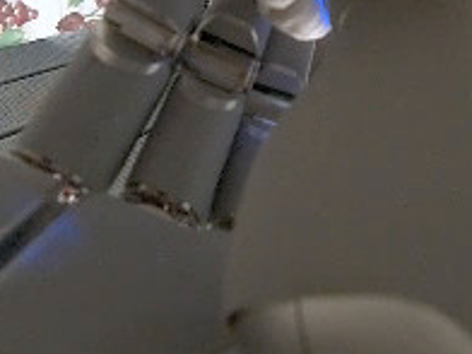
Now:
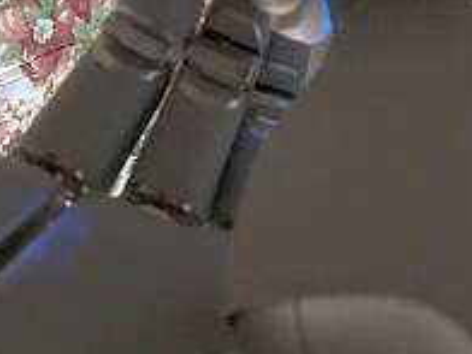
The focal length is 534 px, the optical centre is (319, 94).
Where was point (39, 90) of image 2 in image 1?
out of view
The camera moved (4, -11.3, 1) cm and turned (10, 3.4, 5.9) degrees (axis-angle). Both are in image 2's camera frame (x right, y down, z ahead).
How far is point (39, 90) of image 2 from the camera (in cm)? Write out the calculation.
Same point in image 1: out of view, so can't triangulate
Estimated depth ≈ 71.9 cm
